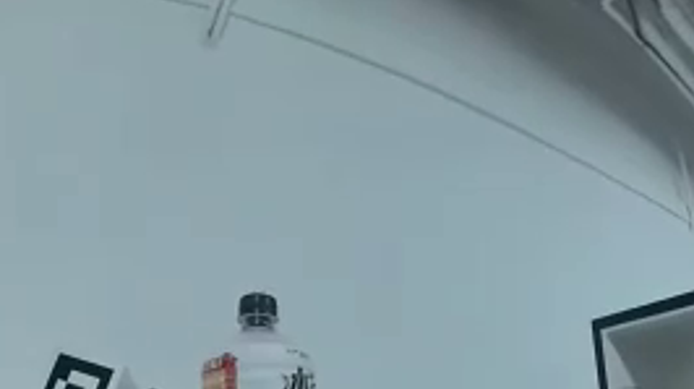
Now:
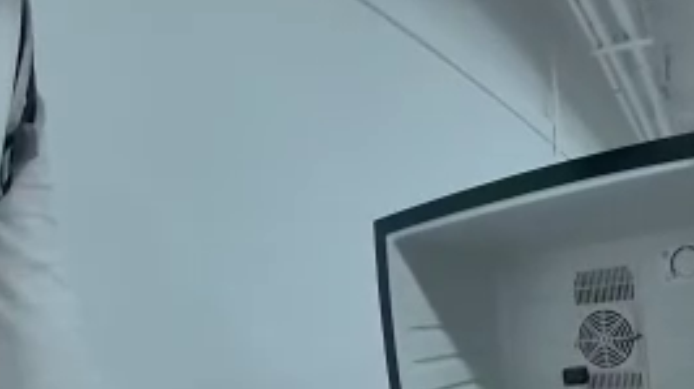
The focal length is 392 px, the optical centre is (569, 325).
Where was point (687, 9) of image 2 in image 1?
out of view
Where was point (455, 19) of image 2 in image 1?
[595, 131]
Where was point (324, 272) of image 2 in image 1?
[522, 350]
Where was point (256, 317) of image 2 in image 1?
[477, 384]
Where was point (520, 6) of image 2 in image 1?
[643, 104]
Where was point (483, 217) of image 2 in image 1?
[668, 318]
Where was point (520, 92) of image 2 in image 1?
[655, 182]
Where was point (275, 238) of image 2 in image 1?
[488, 326]
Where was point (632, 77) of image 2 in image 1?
out of view
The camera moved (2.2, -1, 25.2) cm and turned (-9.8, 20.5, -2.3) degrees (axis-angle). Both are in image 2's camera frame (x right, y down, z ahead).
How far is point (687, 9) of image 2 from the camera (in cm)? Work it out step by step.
Match in image 1: out of view, so can't triangulate
Depth by eye ≈ 289.8 cm
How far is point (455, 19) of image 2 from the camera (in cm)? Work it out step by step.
Match in image 1: (595, 131)
Lens distortion: too large to triangulate
Depth by eye ≈ 142.0 cm
